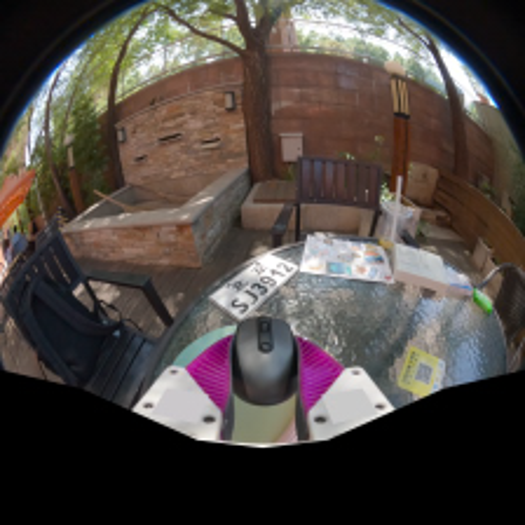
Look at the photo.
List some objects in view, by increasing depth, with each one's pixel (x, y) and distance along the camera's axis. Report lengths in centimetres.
- white box: [411, 266], 36.9 cm
- white license plate: [266, 275], 41.5 cm
- brown wooden chair: [317, 179], 102.1 cm
- clear plastic bag: [413, 223], 140.0 cm
- stone planter: [254, 214], 213.8 cm
- white box: [291, 144], 266.4 cm

